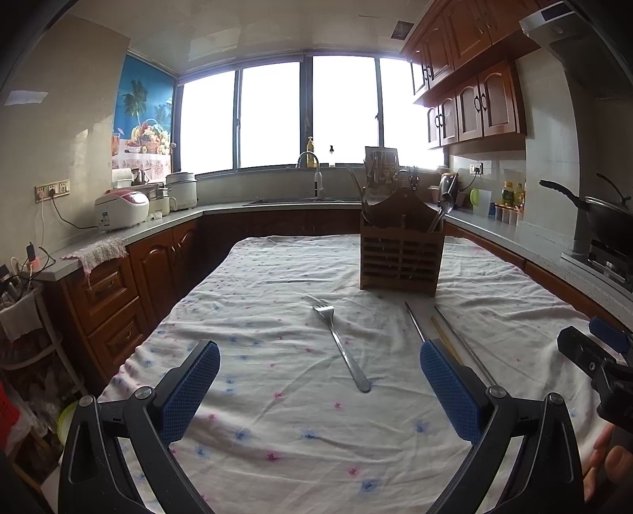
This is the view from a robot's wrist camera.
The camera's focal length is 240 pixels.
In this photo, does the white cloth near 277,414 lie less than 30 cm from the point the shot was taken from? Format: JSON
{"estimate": true}
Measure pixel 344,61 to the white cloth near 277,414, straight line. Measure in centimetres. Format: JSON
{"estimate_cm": 259.7}
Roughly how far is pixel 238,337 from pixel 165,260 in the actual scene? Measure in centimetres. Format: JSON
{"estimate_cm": 112.8}
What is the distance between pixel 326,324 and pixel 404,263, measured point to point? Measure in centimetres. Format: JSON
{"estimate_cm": 18.2}
